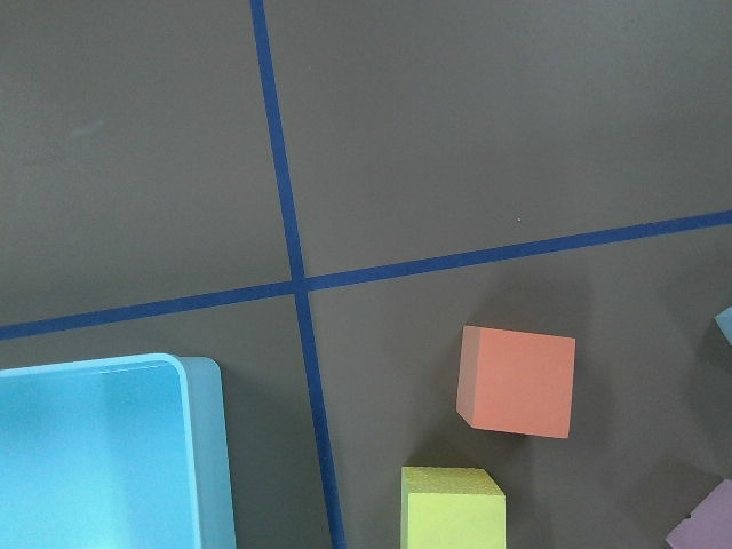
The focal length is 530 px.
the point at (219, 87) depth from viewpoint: 40 centimetres
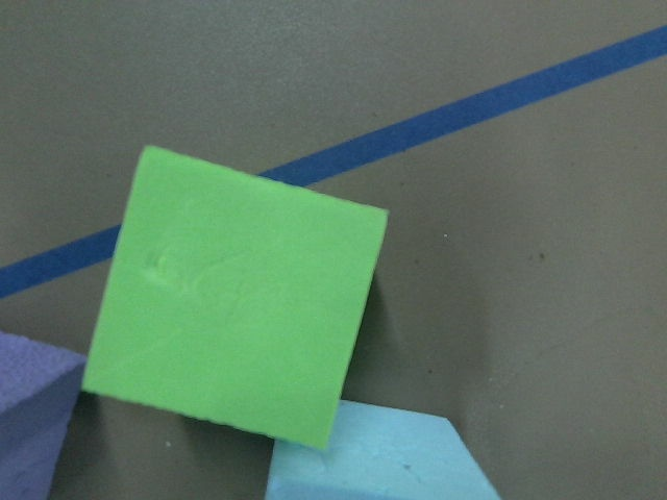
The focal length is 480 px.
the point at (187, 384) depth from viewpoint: 11 centimetres
